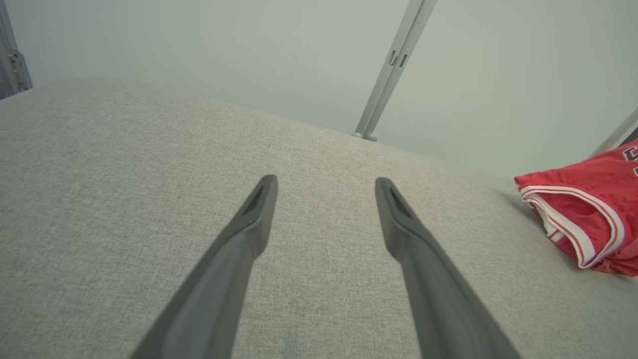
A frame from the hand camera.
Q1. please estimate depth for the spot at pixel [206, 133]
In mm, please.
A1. Roughly 305 millimetres.

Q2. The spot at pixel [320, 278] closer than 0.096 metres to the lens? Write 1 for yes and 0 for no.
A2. 0

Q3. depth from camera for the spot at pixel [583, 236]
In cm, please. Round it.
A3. It's 31 centimetres away.

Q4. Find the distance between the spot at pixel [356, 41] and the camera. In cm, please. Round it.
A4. Approximately 62 centimetres.

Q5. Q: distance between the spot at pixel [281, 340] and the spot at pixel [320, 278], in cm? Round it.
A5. It comes to 5 centimetres.

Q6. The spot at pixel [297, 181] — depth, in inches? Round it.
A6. I'd estimate 11 inches.

